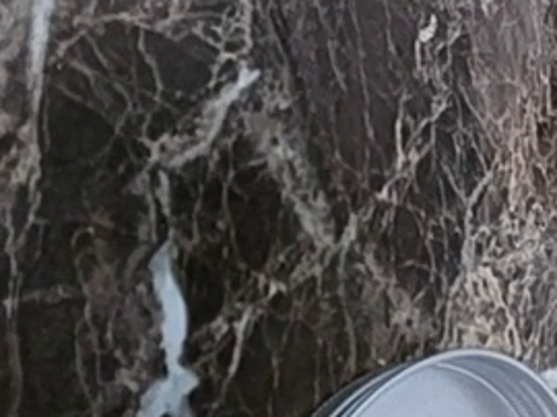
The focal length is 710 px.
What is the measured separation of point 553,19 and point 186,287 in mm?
127

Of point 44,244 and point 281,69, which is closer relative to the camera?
point 44,244

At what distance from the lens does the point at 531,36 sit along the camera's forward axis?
0.165m

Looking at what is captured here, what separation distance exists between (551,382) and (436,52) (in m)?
0.077

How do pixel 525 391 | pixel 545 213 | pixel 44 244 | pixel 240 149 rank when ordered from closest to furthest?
pixel 44 244
pixel 240 149
pixel 525 391
pixel 545 213

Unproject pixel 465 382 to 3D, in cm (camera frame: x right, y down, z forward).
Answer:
(3.5, 3.3, 12.8)

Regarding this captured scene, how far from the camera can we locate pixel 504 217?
146 mm

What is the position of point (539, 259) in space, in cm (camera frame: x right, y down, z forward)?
(5.9, 1.1, 15.2)

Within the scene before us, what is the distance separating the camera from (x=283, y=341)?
110 millimetres

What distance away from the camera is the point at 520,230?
0.489 ft

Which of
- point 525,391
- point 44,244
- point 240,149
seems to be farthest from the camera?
point 525,391

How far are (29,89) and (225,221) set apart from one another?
0.116 feet

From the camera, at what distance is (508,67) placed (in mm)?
156

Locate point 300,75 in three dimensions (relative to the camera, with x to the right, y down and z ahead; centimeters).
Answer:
(0.4, -2.3, 12.0)

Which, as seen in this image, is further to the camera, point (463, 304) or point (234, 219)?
point (463, 304)

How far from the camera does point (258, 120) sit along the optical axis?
4.49 inches

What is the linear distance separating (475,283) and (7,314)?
0.090 meters

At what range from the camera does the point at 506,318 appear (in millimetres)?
141

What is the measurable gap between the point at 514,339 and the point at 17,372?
0.102m

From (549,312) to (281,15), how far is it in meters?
0.089

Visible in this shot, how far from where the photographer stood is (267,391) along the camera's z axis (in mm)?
106

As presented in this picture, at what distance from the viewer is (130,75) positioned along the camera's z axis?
0.102 m

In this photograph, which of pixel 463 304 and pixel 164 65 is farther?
pixel 463 304
